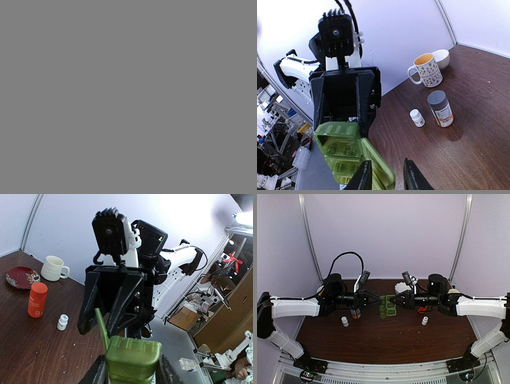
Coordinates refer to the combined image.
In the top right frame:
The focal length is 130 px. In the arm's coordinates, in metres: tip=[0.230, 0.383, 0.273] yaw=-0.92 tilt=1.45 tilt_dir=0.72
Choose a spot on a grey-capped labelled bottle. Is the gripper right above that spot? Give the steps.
Grey-capped labelled bottle: pixel (441, 108)
Spot straight below the gripper: (387, 165)
Error right in the image ~ 0.068 m
Error up in the image ~ 0.206 m
Image right, in the arm's axes = (cos(yaw), sin(yaw)) = (cos(-0.92), sin(-0.92)) = (0.606, -0.796)
Image up, in the arm's axes = (-sin(yaw), cos(yaw)) = (0.796, 0.606)
Move = error right * image right + error up * image up = 0.068 * (0.606, -0.796) + 0.206 * (0.796, 0.606) = (0.205, 0.071) m
Target = tip + move = (0.230, 0.383) + (0.205, 0.071) = (0.435, 0.454) m
Distance to move = sqrt(0.205**2 + 0.071**2) = 0.217 m
Lined up (within 0.02 m)? 0.217 >= 0.02, so no
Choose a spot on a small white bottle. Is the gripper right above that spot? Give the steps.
Small white bottle: pixel (417, 117)
Spot straight below the gripper: (387, 165)
Error right in the image ~ -0.008 m (as if seen from straight overhead; perspective puts the point's pixel right of the landing spot)
Error up in the image ~ 0.257 m
Image right, in the arm's axes = (cos(yaw), sin(yaw)) = (cos(-0.92), sin(-0.92)) = (0.606, -0.796)
Image up, in the arm's axes = (-sin(yaw), cos(yaw)) = (0.796, 0.606)
Move = error right * image right + error up * image up = -0.008 * (0.606, -0.796) + 0.257 * (0.796, 0.606) = (0.200, 0.162) m
Target = tip + move = (0.230, 0.383) + (0.200, 0.162) = (0.430, 0.545) m
Distance to move = sqrt(0.200**2 + 0.162**2) = 0.257 m
Lined up (within 0.02 m)? 0.257 >= 0.02, so no
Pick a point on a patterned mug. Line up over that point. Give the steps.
Patterned mug: pixel (425, 70)
Spot straight below the gripper: (387, 165)
Error right in the image ~ 0.089 m
Error up in the image ~ 0.410 m
Image right, in the arm's axes = (cos(yaw), sin(yaw)) = (cos(-0.92), sin(-0.92)) = (0.606, -0.796)
Image up, in the arm's axes = (-sin(yaw), cos(yaw)) = (0.796, 0.606)
Move = error right * image right + error up * image up = 0.089 * (0.606, -0.796) + 0.410 * (0.796, 0.606) = (0.380, 0.178) m
Target = tip + move = (0.230, 0.383) + (0.380, 0.178) = (0.610, 0.561) m
Distance to move = sqrt(0.380**2 + 0.178**2) = 0.420 m
Lined up to begin with (within 0.02 m)? 0.420 >= 0.02, so no
